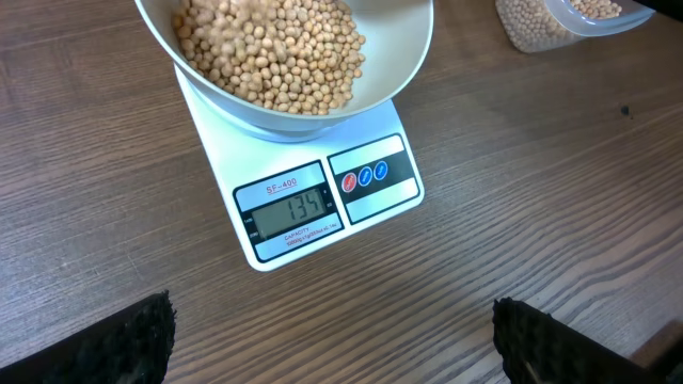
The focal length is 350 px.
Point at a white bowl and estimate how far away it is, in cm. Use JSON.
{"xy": [395, 21], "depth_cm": 23.9}
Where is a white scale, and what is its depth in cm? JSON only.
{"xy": [316, 185], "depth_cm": 25.8}
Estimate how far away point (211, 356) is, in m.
0.233
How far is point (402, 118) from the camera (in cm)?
31.4
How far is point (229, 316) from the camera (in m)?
0.241
